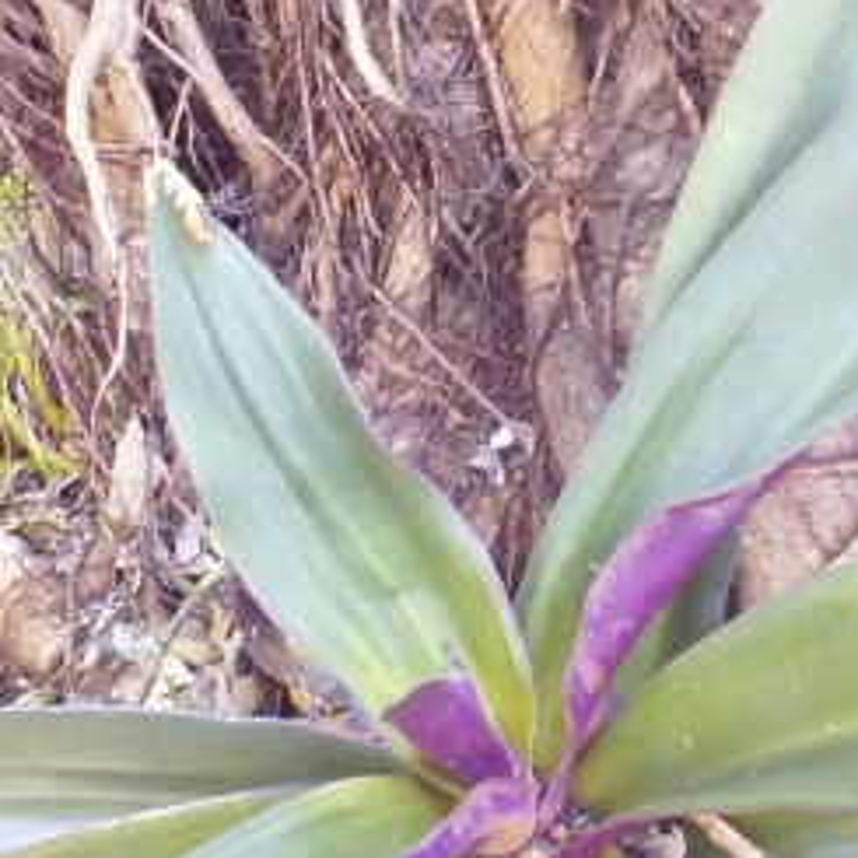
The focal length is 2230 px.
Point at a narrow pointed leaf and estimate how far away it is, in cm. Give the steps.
Pixel: (316, 488)
Endpoints: (148, 180), (520, 747)
Size in pixels = sqrt((520 - 148)^2 + (747 - 180)^2) = 678 px
True size: about 18.5 cm
Depth = focal length * true size / size in pixels = 2230 * 18.5 / 678 = 60.8 cm
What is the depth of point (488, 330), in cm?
82.2
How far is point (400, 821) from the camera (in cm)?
57.9
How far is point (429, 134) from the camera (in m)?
0.80
